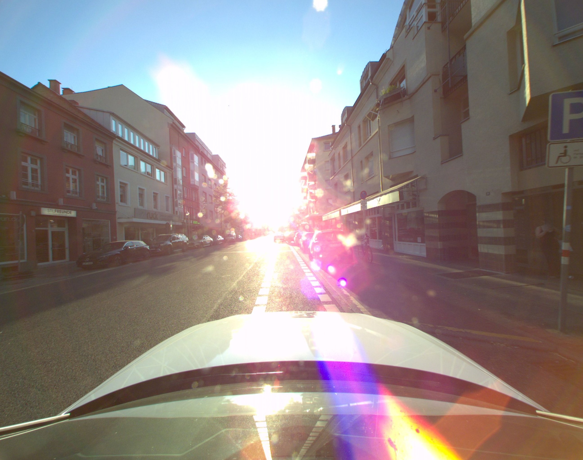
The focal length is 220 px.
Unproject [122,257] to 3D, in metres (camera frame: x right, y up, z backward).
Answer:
(-10.14, -1.66, -12.80)

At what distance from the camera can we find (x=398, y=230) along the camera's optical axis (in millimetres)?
12295

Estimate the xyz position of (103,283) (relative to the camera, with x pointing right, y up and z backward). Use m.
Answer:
(-6.48, -1.83, -7.35)

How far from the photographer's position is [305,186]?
1895 inches

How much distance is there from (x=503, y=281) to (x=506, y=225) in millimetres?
1762

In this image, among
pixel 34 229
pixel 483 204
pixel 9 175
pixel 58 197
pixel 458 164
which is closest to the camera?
pixel 483 204

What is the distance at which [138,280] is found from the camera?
294 inches

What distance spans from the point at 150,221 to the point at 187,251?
14.1 ft

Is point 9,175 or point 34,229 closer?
point 9,175

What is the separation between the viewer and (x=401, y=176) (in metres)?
11.2

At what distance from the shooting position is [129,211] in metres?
19.8

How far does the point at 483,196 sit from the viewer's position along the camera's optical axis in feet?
22.2

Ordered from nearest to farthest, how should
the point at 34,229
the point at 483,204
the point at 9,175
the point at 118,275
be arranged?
the point at 483,204, the point at 118,275, the point at 9,175, the point at 34,229

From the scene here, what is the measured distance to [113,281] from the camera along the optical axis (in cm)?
758

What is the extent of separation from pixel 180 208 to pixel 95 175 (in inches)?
497

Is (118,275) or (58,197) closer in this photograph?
(118,275)

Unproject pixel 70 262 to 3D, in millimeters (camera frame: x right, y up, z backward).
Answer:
(-14912, -2178, -14432)

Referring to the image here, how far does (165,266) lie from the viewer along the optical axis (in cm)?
1096

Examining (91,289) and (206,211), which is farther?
(206,211)

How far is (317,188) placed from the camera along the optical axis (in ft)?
118

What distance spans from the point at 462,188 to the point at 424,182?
2.02m

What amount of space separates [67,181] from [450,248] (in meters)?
22.2

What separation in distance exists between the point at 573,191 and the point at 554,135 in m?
4.88
